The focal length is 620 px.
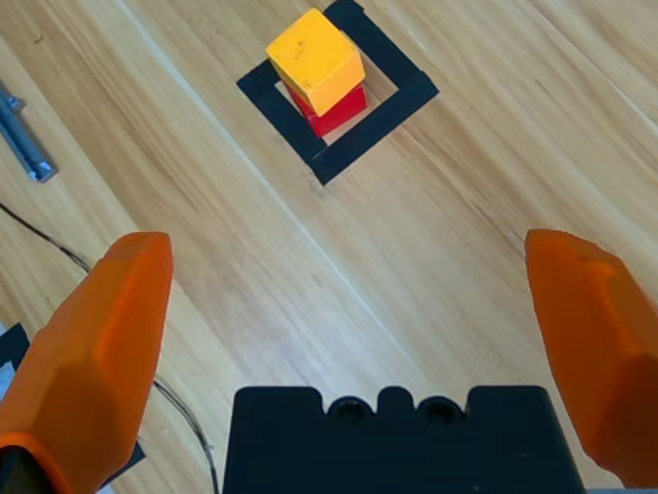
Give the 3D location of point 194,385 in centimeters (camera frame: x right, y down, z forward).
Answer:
(-8.9, 9.2, 41.5)

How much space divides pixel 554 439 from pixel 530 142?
1.169 ft

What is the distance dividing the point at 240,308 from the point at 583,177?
24.0 centimetres

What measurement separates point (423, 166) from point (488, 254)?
0.072 m

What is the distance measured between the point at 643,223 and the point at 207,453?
315 millimetres

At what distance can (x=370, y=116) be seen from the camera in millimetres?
424

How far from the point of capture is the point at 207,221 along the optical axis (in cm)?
43.0

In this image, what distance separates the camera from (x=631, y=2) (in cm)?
40.8

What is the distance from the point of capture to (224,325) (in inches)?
16.46

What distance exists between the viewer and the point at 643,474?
10.5 cm

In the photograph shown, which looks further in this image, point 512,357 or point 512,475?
point 512,357

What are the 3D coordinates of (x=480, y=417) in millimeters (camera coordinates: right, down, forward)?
(19, 22, 81)

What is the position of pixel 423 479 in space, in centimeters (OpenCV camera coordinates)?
(1.1, 2.7, 7.3)

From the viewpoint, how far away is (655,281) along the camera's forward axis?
0.382 meters

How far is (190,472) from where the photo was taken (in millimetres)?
408

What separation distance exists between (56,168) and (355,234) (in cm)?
22.9

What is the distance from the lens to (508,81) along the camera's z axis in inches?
16.26

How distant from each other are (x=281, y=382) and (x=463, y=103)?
0.222 meters

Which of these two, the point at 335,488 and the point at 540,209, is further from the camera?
the point at 540,209

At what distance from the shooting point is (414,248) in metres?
0.407

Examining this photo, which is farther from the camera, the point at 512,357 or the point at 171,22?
the point at 171,22

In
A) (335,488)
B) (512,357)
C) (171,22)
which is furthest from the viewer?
(171,22)

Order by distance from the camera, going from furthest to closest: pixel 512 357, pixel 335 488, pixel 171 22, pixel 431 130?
pixel 171 22 → pixel 431 130 → pixel 512 357 → pixel 335 488
